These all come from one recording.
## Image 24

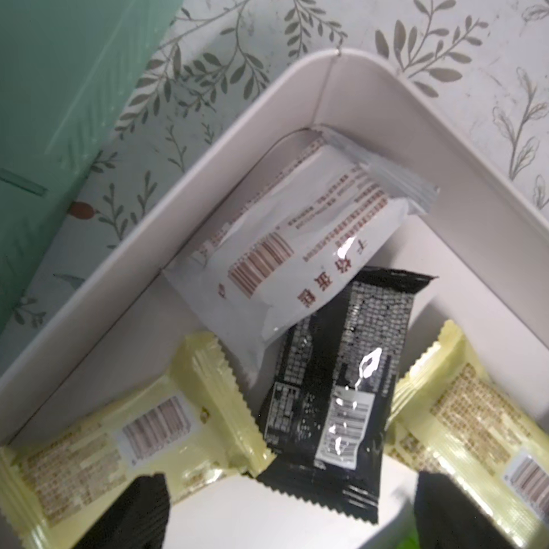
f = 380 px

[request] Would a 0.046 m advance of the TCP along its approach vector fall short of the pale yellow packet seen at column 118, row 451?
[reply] no
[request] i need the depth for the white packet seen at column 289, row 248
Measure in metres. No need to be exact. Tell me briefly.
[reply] 0.14 m from the camera.
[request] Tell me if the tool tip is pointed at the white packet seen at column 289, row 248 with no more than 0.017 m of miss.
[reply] no
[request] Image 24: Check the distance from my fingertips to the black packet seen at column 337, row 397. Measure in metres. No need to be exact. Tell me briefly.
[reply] About 0.05 m.
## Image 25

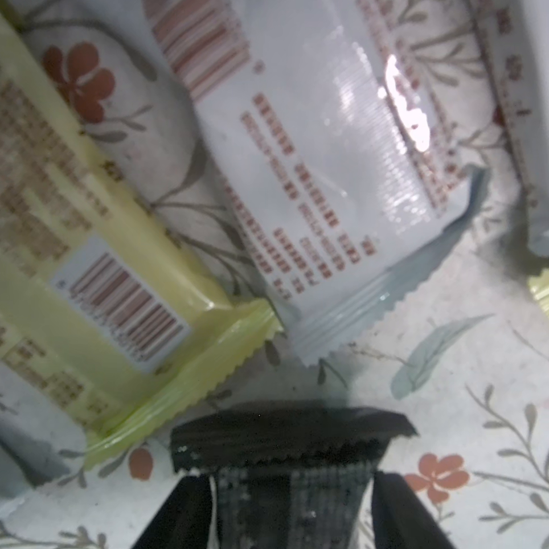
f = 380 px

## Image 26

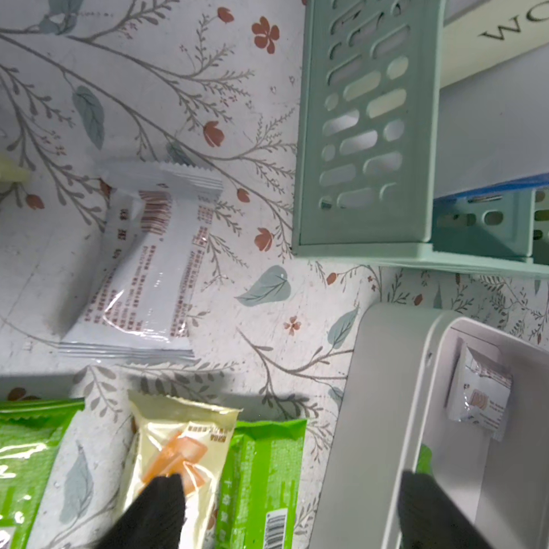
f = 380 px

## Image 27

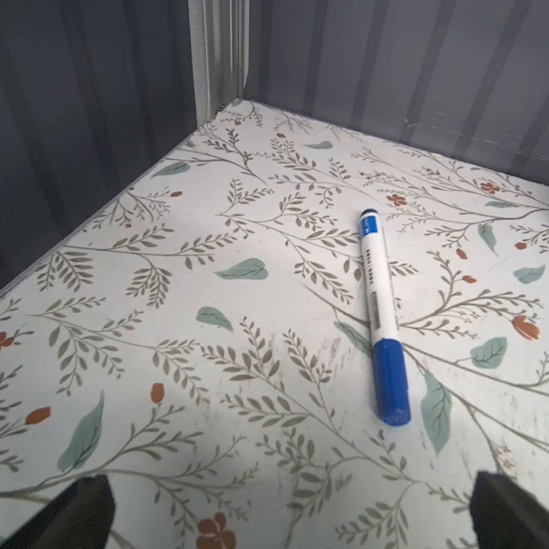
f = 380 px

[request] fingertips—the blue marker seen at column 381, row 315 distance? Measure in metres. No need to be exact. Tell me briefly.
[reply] Close to 0.13 m.
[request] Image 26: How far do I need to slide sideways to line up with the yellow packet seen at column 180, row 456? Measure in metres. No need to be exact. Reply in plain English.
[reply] For the yellow packet seen at column 180, row 456: 0.05 m left.
